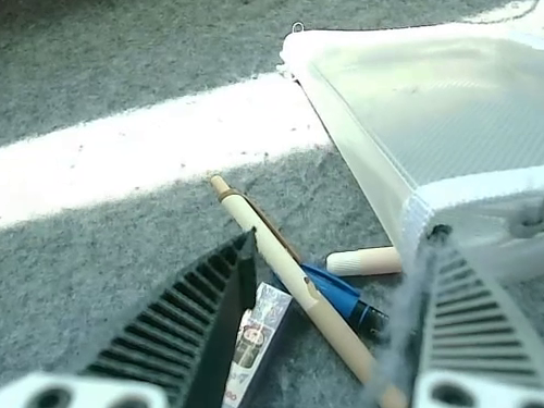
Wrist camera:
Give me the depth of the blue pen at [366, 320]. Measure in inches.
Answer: Around 8.5 inches.
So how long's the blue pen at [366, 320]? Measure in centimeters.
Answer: Maybe 4.9 centimeters.
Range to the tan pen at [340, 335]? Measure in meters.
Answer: Looks like 0.207 meters.
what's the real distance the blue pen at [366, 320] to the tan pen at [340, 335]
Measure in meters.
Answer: Estimated: 0.016 meters.
